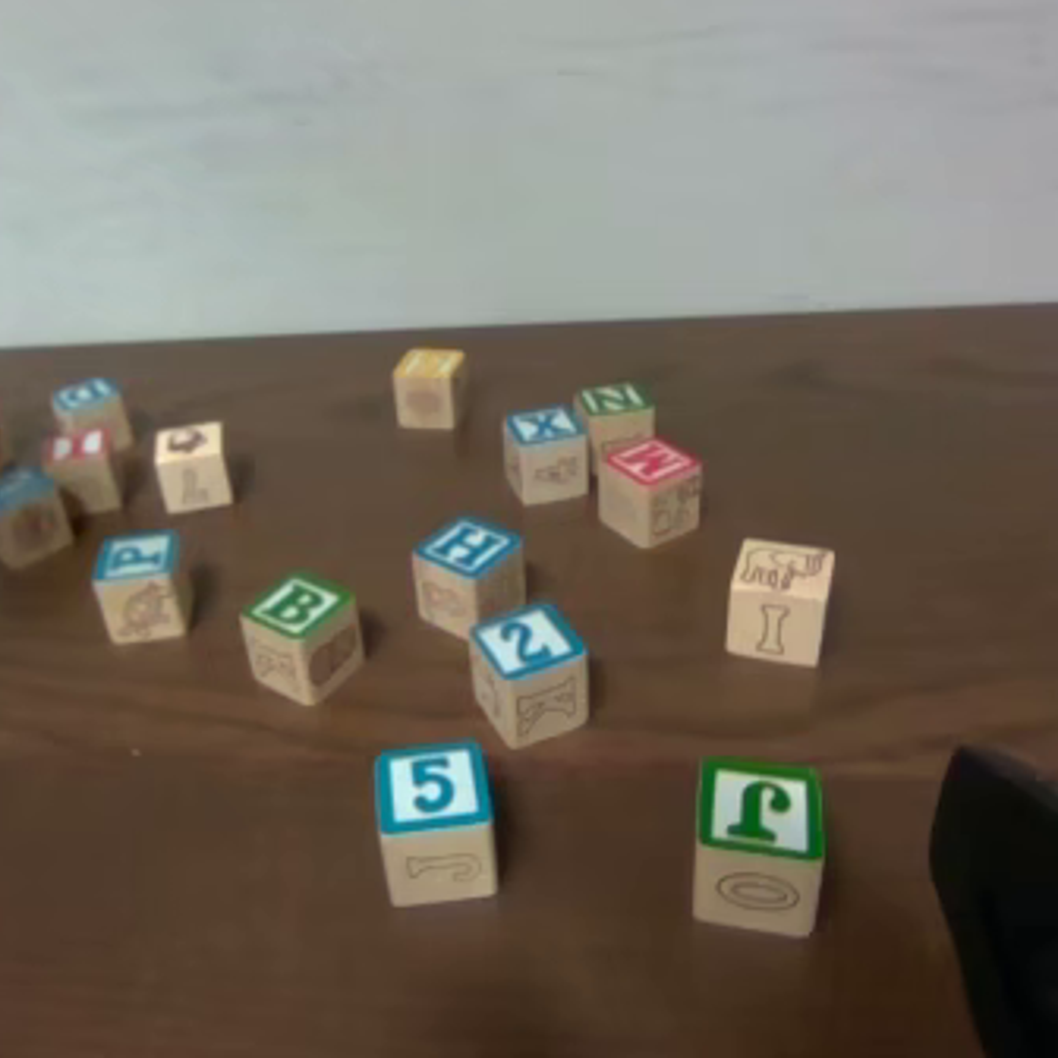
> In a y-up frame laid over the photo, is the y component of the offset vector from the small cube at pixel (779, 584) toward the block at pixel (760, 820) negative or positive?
negative
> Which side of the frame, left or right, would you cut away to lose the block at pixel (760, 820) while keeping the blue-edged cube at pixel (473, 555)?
right
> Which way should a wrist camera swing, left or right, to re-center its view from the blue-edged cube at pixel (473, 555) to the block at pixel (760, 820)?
right
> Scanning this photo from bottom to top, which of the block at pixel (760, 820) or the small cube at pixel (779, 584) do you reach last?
the small cube
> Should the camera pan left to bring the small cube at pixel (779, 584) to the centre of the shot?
no
